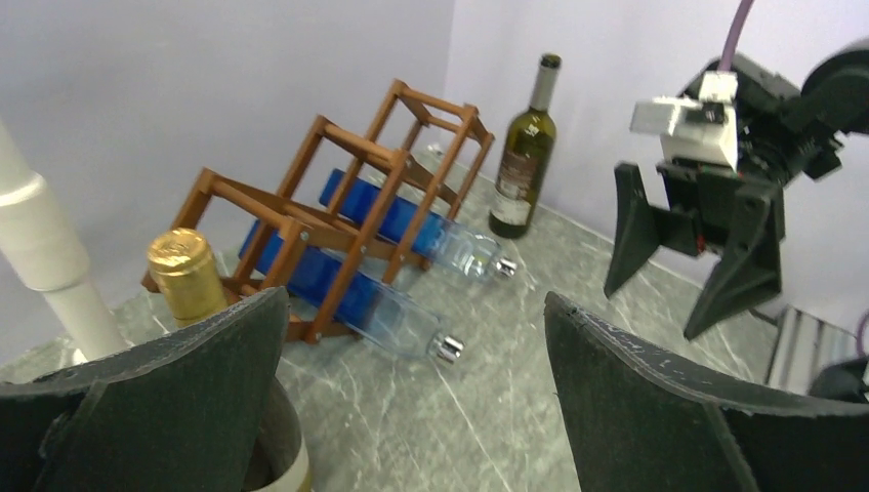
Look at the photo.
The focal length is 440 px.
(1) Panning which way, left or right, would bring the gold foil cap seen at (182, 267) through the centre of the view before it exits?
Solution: Left
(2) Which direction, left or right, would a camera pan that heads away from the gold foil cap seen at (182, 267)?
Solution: Right
